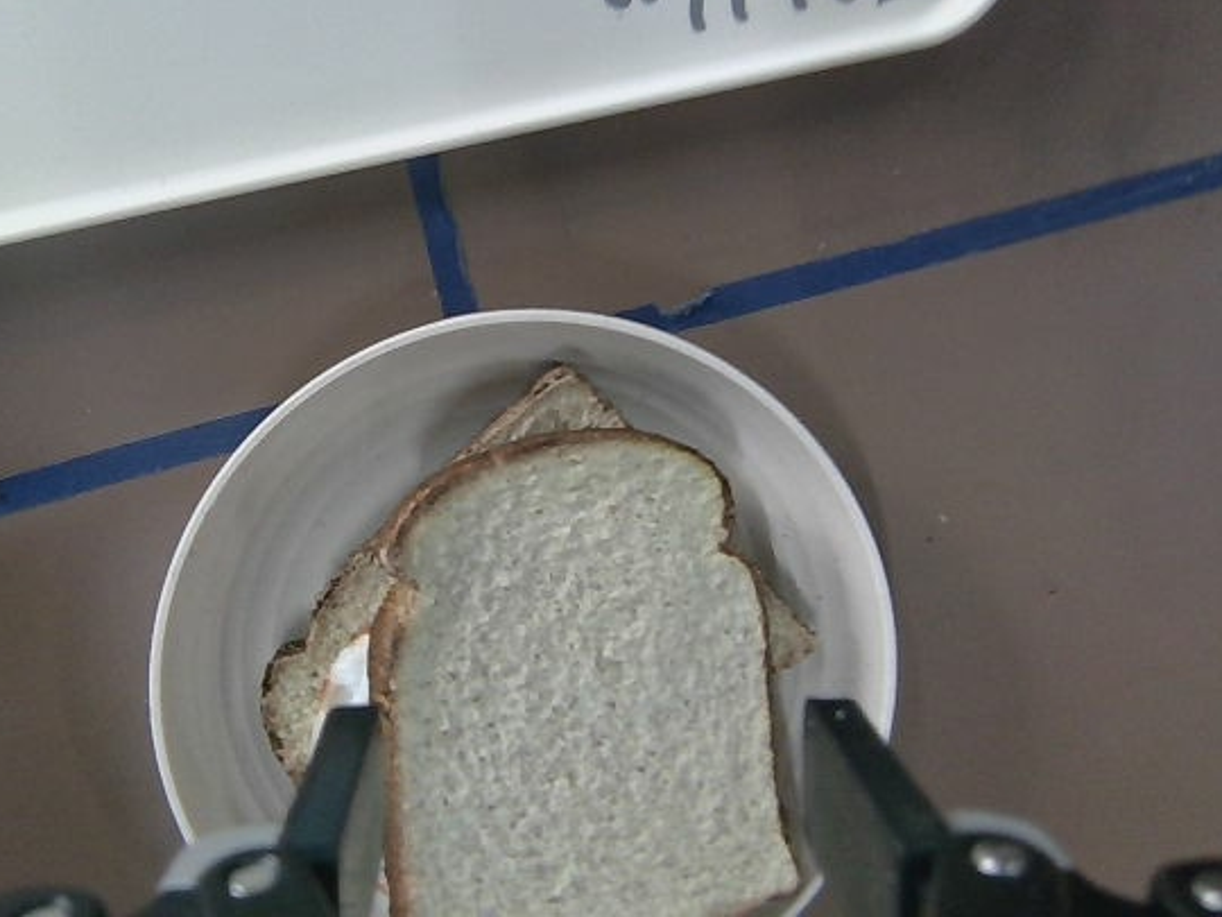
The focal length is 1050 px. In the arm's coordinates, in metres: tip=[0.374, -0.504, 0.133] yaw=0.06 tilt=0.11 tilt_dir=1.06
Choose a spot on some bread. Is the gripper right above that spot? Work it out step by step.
Bread: pixel (569, 644)
Going straight down, the gripper lands at: (537, 598)
Offset right in the image ≈ 0.008 m
Offset up in the image ≈ -0.012 m
Image right, in the arm's axes = (cos(yaw), sin(yaw)) = (cos(0.06), sin(0.06)) = (0.998, 0.060)
Image up, in the arm's axes = (-sin(yaw), cos(yaw)) = (-0.060, 0.998)
Move = offset right · image right + offset up · image up = 0.008 · (0.998, 0.060) + (-0.012) · (-0.060, 0.998) = (0.009, -0.011) m
Goal = tip + move = (0.374, -0.504) + (0.009, -0.011) = (0.383, -0.515) m
Length of the move = √(0.009² + (-0.011)²) = 0.014 m
Lined up (within 0.02 m)? 0.014 < 0.02, so yes
